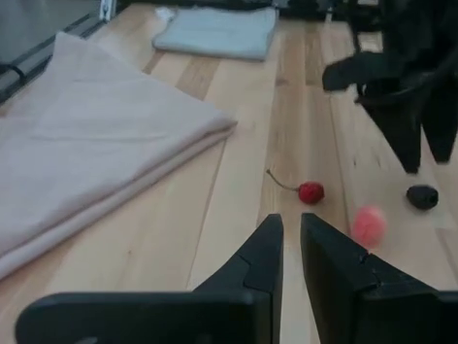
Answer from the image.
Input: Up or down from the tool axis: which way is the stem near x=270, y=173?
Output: down
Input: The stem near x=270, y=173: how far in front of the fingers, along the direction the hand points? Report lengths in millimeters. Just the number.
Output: 190
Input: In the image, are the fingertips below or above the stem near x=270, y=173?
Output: below
